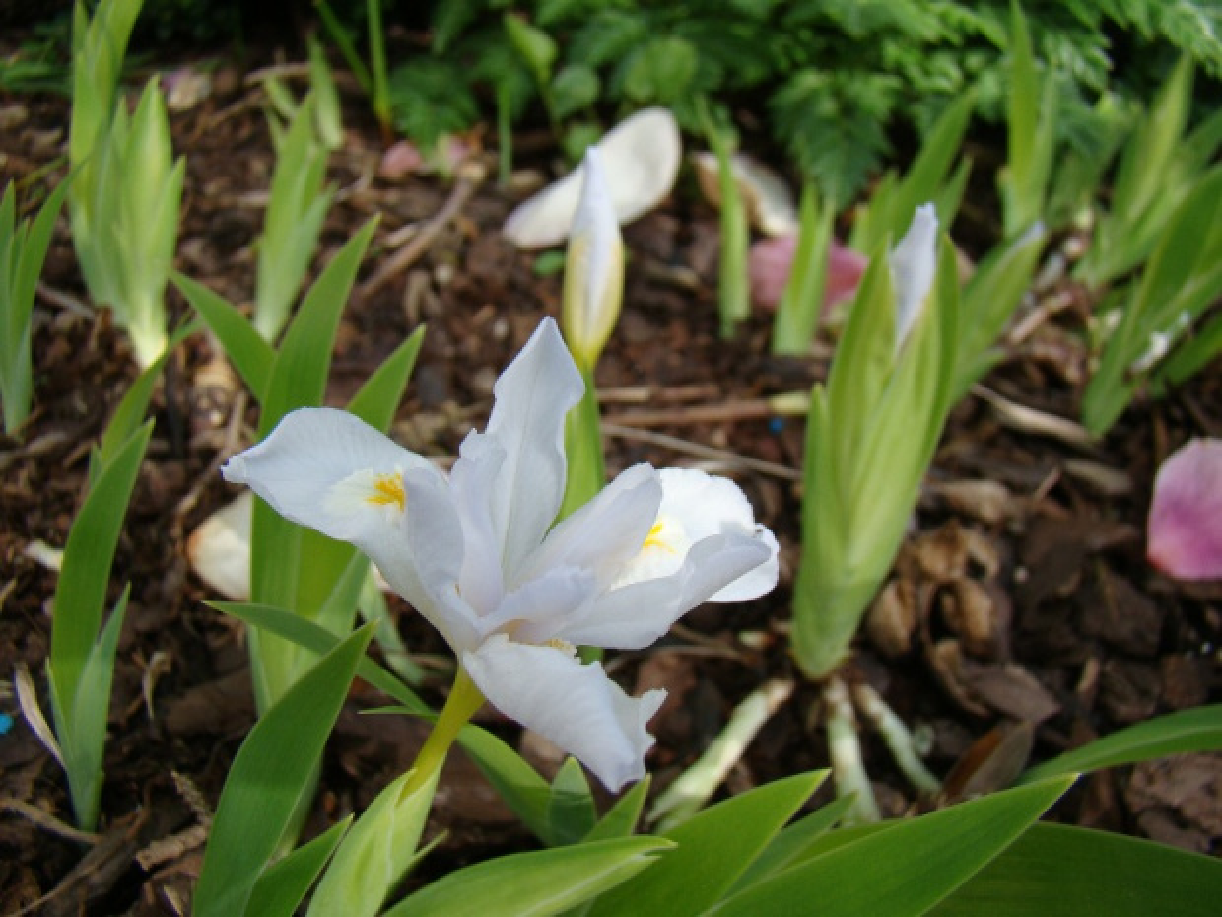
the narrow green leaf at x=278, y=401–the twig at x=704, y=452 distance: 125 mm.
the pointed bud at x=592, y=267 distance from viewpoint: 264 mm.
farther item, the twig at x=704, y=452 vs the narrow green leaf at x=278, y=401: The twig.
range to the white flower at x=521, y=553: 210 mm.
